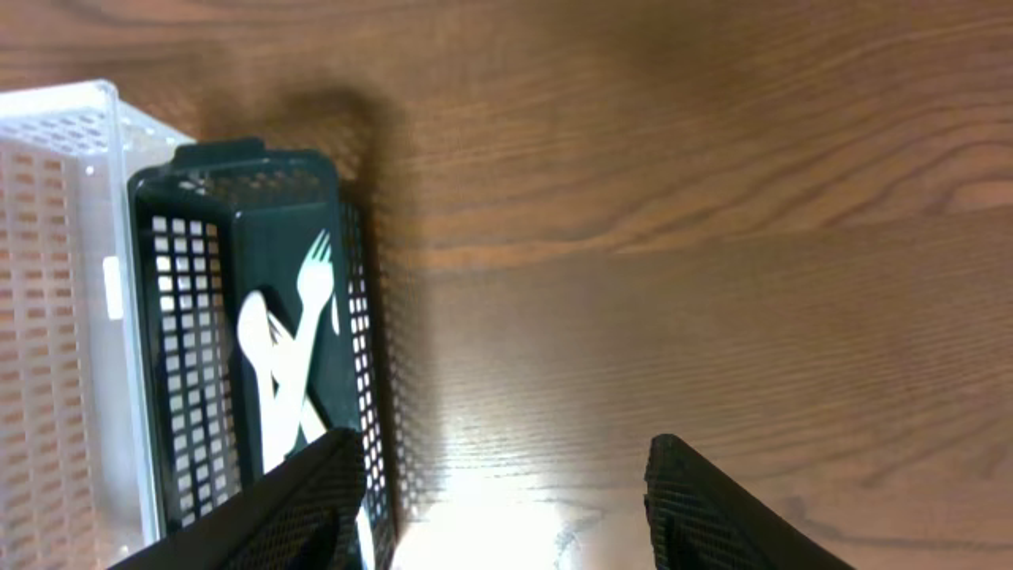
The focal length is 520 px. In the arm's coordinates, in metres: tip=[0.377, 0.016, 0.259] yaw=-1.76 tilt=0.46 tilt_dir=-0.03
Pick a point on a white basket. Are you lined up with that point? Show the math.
White basket: at (79, 140)
Spot straight below the gripper: (532, 341)
Error right in the picture ≈ -0.308 m
Error up in the picture ≈ 0.135 m
Picture right, in the arm's axes = (cos(yaw), sin(yaw)) = (cos(-1.76), sin(-1.76)) = (-0.188, -0.982)
Picture up, in the arm's axes = (-sin(yaw), cos(yaw)) = (0.982, -0.188)
Move = error right * picture right + error up * picture up = -0.308 * (-0.188, -0.982) + 0.135 * (0.982, -0.188) = (0.190, 0.277) m
Target = tip + move = (0.377, 0.016) + (0.190, 0.277) = (0.567, 0.293) m
Length of the move = sqrt(0.190^2 + 0.277^2) = 0.336 m
Lined up (within 0.02 m)? 0.336 >= 0.02, so no
